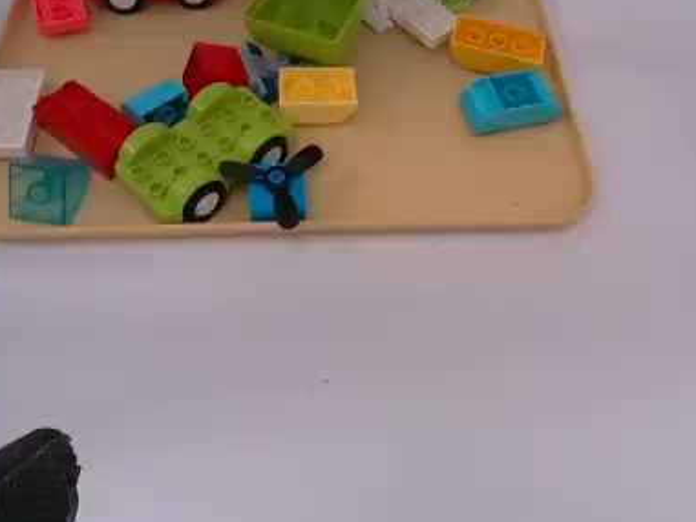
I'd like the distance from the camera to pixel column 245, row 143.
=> 16.6 in
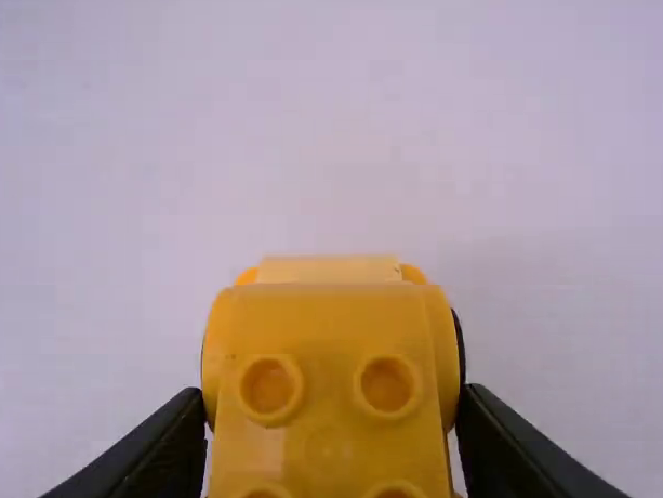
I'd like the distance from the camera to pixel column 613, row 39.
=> 8.3 in
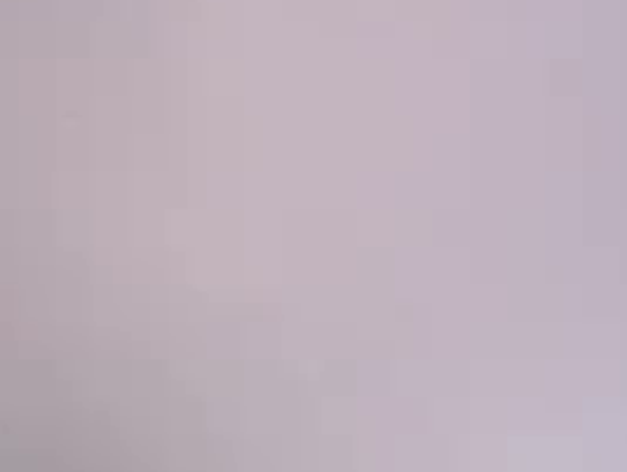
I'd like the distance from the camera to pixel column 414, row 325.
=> 12.9 in
